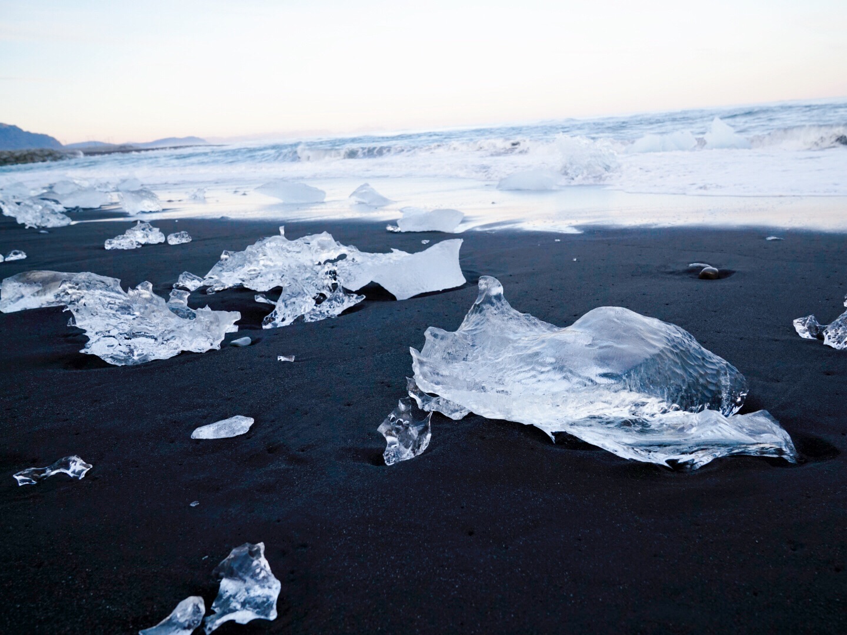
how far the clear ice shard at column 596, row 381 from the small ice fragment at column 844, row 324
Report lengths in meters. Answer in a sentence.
A string stretched from the clear ice shard at column 596, row 381 to the small ice fragment at column 844, row 324 would measure 0.97 metres.
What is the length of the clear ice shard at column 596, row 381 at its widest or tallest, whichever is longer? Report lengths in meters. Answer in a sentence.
Based on the photo, the length of the clear ice shard at column 596, row 381 is estimated at 0.91 metres.
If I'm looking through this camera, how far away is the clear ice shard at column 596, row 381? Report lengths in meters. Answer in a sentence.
The distance from the camera to the clear ice shard at column 596, row 381 is 1.47 metres.
